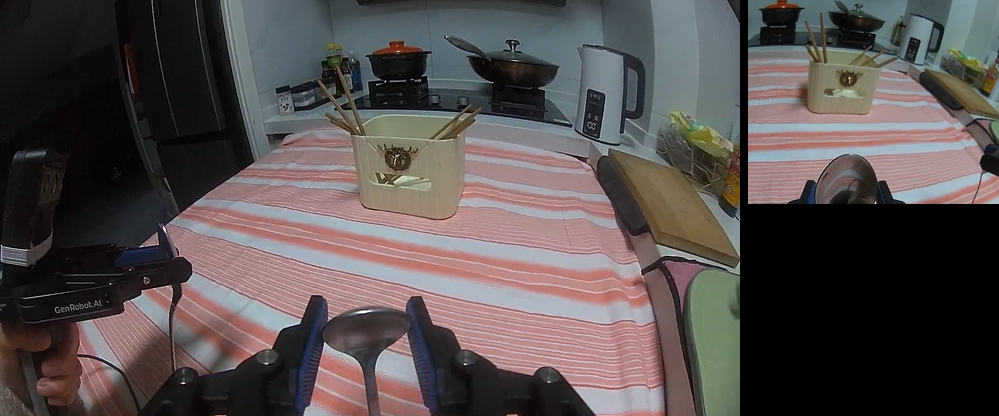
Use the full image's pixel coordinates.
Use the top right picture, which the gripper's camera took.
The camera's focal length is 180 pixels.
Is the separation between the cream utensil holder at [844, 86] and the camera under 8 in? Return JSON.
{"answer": false}
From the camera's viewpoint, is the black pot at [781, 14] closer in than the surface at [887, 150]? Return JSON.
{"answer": false}
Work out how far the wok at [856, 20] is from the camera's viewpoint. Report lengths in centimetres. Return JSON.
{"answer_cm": 84.4}
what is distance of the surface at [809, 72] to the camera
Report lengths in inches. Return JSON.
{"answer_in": 15.1}
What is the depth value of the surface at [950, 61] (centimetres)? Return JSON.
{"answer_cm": 91.5}
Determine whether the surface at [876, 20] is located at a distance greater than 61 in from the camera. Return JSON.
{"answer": false}
